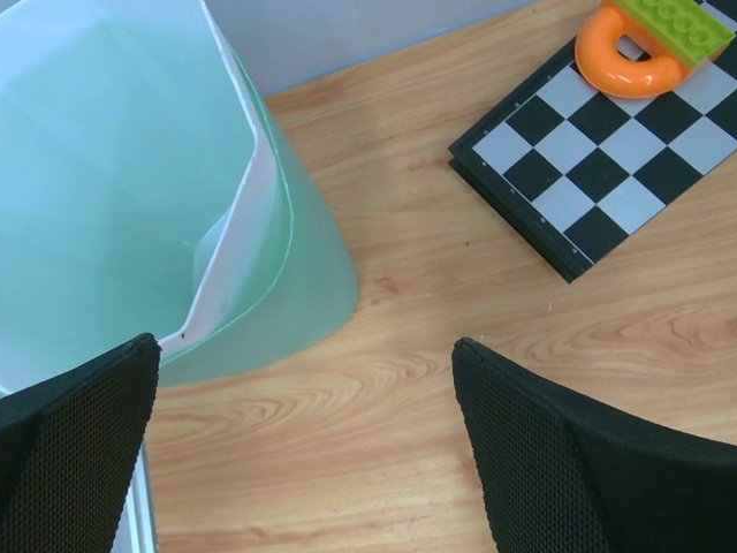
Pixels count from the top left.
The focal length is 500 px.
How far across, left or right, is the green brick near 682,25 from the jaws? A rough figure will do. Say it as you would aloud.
right: twenty-nine centimetres

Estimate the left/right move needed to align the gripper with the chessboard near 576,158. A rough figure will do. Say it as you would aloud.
right: twenty-two centimetres

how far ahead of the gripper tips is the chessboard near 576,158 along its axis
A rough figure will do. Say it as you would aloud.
twenty-seven centimetres

